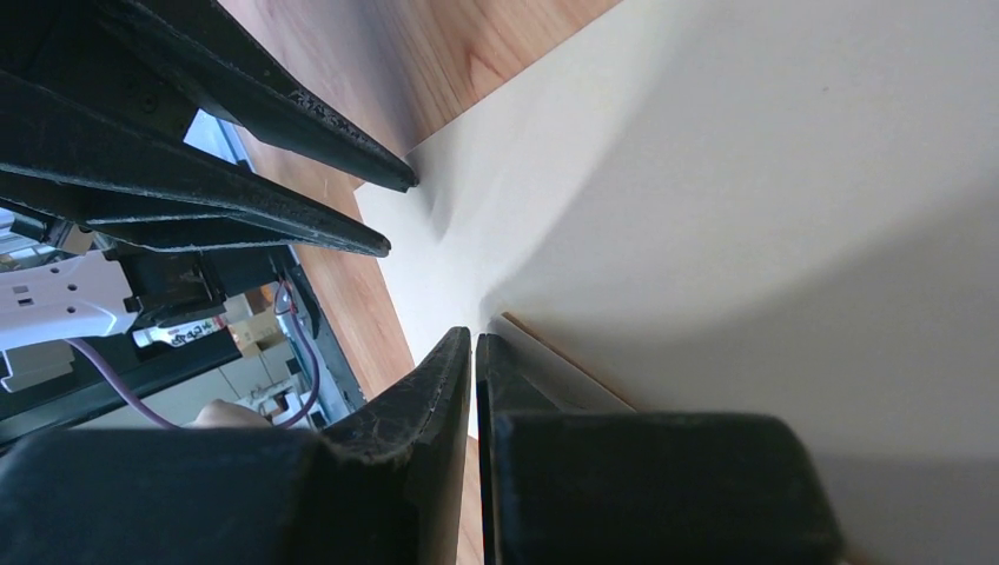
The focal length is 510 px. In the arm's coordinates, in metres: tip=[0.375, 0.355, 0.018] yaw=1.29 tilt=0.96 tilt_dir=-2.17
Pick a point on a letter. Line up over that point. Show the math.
Letter: at (730, 212)
Spot straight below the gripper: (493, 331)
Error right in the picture ≈ 0.063 m
Error up in the picture ≈ 0.067 m
Picture right, in the arm's axes = (cos(yaw), sin(yaw)) = (cos(1.29), sin(1.29)) = (0.277, 0.961)
Picture up, in the arm's axes = (-sin(yaw), cos(yaw)) = (-0.961, 0.277)
Move = error right × picture right + error up × picture up = 0.063 × (0.277, 0.961) + 0.067 × (-0.961, 0.277) = (-0.047, 0.079) m
New position = tip + move = (0.375, 0.355) + (-0.047, 0.079) = (0.328, 0.434) m
Distance to move = √((-0.047)² + 0.079²) = 0.092 m
Lined up already (within 0.02 m)? 0.092 ≥ 0.02, so no
